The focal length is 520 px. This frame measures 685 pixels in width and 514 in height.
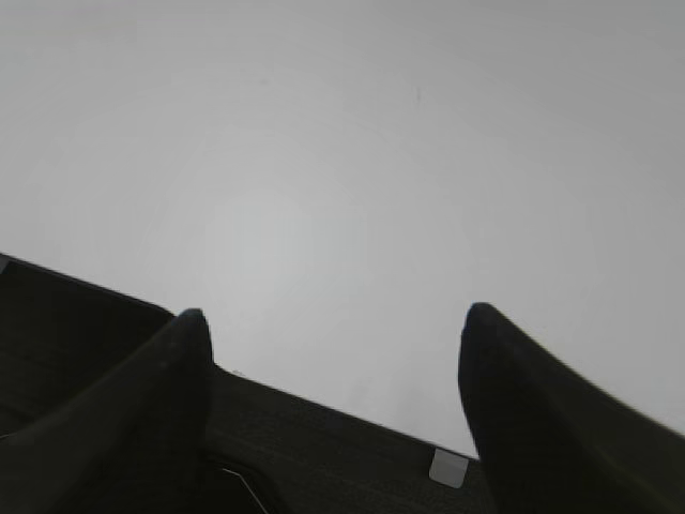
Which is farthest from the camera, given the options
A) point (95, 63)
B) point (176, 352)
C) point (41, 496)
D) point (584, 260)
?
point (95, 63)

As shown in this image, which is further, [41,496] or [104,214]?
[104,214]

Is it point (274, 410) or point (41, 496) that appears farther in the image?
point (274, 410)

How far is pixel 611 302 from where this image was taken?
1.084 ft

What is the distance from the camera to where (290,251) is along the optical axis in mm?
342

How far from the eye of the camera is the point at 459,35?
41.7 centimetres

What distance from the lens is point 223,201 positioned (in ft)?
1.170

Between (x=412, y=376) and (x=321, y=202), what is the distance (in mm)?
128

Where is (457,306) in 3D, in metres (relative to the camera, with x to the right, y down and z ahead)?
(0.071, 0.043, 0.328)

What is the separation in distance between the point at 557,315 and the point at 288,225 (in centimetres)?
18.0

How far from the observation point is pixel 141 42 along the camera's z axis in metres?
0.412

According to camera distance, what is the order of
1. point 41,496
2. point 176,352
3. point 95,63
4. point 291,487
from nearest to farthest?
point 41,496
point 176,352
point 95,63
point 291,487

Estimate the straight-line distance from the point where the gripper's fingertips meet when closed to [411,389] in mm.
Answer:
202

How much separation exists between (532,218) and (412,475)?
691 millimetres

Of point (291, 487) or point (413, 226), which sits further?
point (291, 487)

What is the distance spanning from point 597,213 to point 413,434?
0.627 feet

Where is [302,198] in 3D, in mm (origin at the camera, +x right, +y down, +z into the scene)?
(-29, -27, 358)

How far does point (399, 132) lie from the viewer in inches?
14.97

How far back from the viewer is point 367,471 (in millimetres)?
906

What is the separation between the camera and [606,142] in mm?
377

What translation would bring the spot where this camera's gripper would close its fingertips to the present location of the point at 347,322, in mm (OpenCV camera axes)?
(3, 27, 203)

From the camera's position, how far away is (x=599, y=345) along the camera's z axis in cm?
32.0

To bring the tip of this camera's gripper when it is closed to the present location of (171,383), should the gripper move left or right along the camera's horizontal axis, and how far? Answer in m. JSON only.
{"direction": "left", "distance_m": 0.030}

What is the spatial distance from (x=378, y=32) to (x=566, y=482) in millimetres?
397

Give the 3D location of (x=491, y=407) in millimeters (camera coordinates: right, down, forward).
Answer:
(29, 33, 103)

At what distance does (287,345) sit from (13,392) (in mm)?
877

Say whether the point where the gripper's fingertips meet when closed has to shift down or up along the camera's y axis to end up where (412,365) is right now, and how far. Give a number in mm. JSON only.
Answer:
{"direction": "down", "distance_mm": 51}
